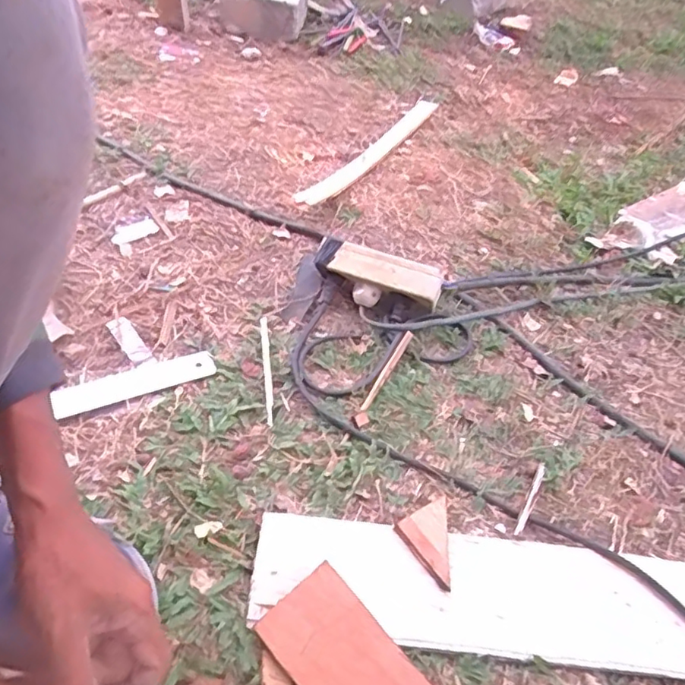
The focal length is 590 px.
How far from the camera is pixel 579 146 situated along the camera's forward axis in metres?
1.143

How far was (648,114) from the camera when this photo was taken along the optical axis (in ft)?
3.979

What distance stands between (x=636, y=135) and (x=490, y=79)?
0.348m

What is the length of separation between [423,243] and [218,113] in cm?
46.9

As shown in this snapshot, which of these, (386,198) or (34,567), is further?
(386,198)

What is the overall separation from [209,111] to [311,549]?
2.722 ft

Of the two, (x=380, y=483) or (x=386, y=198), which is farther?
(x=386, y=198)

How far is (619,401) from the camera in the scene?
685mm

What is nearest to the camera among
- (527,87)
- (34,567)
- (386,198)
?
(34,567)

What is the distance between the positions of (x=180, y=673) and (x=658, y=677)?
0.372 meters

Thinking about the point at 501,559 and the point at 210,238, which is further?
the point at 210,238

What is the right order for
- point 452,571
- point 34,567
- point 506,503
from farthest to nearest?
point 506,503 > point 452,571 > point 34,567

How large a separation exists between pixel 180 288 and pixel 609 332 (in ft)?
1.814

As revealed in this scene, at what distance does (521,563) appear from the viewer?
1.701 ft

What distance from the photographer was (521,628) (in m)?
0.474

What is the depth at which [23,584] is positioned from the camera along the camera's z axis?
377 millimetres

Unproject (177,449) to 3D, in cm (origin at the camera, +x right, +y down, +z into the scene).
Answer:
(-16.4, 10.6, 58.7)

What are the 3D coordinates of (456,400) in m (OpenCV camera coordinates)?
(0.126, 0.064, 0.656)

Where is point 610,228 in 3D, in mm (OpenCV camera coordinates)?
(407, -172, 896)

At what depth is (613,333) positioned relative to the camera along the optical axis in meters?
0.764

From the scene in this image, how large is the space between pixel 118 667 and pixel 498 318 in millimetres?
551

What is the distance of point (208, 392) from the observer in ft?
2.107

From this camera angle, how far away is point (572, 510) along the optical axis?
22.55 inches
